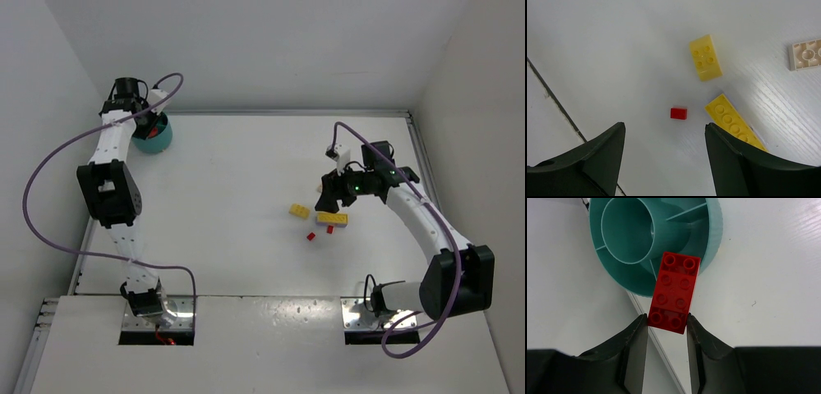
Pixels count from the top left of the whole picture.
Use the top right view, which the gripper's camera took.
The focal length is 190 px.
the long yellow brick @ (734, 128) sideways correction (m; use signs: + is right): 0.090
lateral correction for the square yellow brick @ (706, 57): right
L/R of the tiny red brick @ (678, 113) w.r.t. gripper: right
